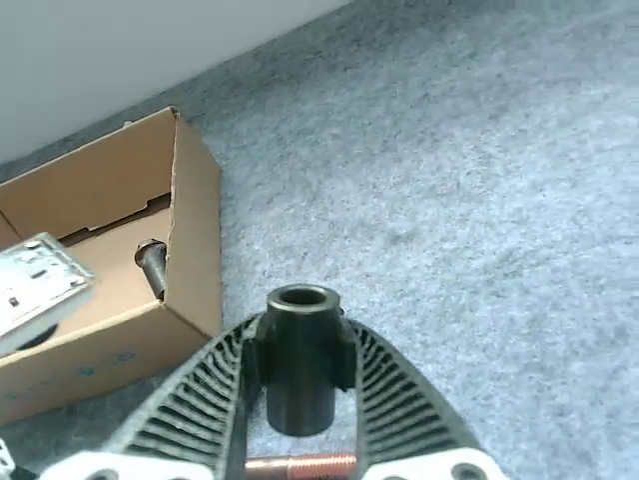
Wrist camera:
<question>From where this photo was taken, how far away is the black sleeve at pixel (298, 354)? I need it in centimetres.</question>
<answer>10.4 centimetres</answer>
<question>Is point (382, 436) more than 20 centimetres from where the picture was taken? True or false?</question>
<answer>false</answer>
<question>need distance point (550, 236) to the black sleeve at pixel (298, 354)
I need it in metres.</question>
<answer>0.150 metres</answer>
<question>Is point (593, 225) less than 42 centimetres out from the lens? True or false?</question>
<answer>true</answer>
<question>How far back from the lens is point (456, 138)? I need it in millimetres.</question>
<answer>260 millimetres</answer>
